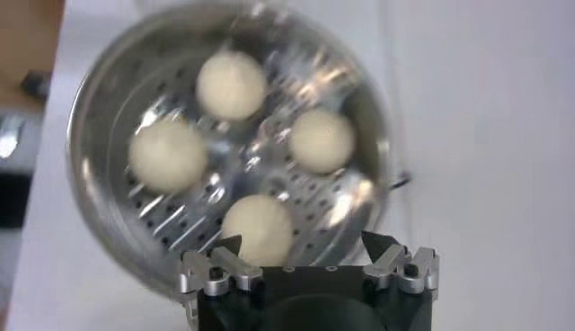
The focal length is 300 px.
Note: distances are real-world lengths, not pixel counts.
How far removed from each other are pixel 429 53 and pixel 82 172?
0.670 m

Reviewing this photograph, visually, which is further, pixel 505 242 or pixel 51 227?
pixel 505 242

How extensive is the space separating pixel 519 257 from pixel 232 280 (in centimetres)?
63.7

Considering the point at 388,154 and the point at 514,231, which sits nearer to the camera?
the point at 388,154

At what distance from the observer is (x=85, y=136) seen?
0.831ft

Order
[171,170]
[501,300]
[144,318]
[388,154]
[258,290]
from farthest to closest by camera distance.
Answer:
1. [501,300]
2. [144,318]
3. [388,154]
4. [171,170]
5. [258,290]

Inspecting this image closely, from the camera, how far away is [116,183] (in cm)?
30.2

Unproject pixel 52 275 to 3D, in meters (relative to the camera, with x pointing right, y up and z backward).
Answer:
(-0.317, -0.139, -0.391)

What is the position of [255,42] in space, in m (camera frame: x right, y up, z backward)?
(-0.041, 0.154, -0.355)

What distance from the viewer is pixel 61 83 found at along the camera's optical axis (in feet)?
1.485

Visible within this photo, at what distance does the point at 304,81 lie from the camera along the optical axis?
1.231 feet

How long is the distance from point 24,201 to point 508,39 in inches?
52.11

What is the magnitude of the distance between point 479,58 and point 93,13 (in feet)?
2.572

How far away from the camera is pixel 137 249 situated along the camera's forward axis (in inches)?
10.99

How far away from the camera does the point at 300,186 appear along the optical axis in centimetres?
34.7

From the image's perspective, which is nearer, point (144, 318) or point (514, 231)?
point (144, 318)

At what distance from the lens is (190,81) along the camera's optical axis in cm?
34.8

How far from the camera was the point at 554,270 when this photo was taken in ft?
1.879

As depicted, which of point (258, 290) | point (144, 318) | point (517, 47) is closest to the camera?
point (258, 290)

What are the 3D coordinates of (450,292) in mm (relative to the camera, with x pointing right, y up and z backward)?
(283, -214, -517)

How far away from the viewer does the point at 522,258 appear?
1.855 ft

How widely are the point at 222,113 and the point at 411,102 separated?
1.356 feet

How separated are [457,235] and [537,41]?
56.5cm
